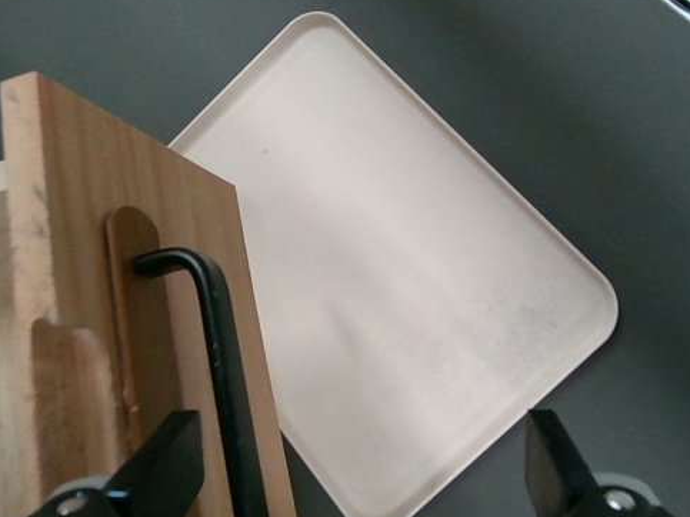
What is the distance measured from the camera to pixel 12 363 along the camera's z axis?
301 millimetres

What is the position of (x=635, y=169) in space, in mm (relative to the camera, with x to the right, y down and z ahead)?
(224, -69, 403)

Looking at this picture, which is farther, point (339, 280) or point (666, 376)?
point (339, 280)

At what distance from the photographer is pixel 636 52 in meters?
0.411

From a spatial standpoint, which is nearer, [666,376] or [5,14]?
[666,376]

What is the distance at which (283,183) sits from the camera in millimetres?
496

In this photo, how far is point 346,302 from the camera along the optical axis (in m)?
0.465

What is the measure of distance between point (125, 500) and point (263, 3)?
0.504 metres

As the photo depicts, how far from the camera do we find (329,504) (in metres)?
0.451

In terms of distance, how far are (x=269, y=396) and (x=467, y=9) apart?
1.220ft

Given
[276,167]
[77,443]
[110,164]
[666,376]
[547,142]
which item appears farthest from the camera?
[276,167]

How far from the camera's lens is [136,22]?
1.858 feet

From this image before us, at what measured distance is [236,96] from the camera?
0.520 metres

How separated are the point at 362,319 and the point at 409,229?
0.084 meters

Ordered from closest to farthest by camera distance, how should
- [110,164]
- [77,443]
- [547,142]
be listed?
[77,443] → [110,164] → [547,142]

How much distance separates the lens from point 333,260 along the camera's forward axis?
0.472 metres

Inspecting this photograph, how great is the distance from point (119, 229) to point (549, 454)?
0.149 metres

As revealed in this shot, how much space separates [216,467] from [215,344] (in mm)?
55

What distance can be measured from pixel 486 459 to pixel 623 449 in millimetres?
99

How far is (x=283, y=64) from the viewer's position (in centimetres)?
50.9

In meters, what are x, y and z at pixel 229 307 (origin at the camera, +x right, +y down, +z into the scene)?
(-0.037, 0.016, 0.184)

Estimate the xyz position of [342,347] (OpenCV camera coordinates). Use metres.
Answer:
(-0.002, 0.073, 0.461)

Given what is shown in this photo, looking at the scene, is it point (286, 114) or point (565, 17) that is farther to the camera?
point (286, 114)
